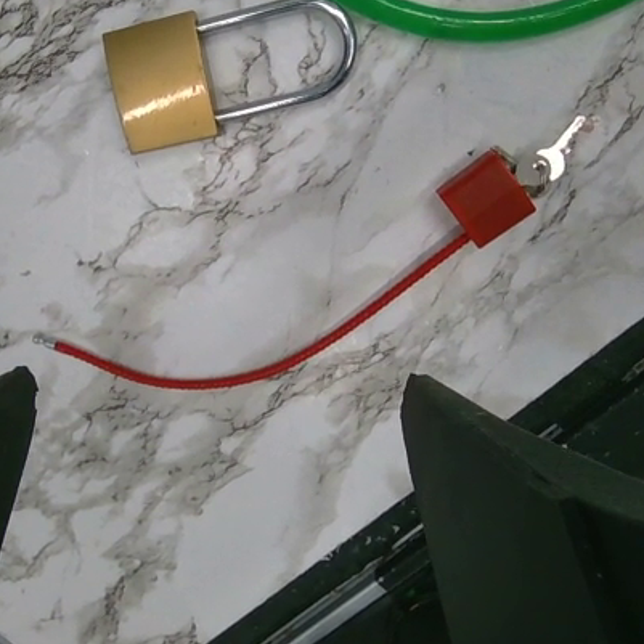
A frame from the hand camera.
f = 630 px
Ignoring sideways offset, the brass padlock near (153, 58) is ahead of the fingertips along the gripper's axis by 19.3 centimetres.
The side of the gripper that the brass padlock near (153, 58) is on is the left.
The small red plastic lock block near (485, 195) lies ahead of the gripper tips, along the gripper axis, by 13.9 centimetres.
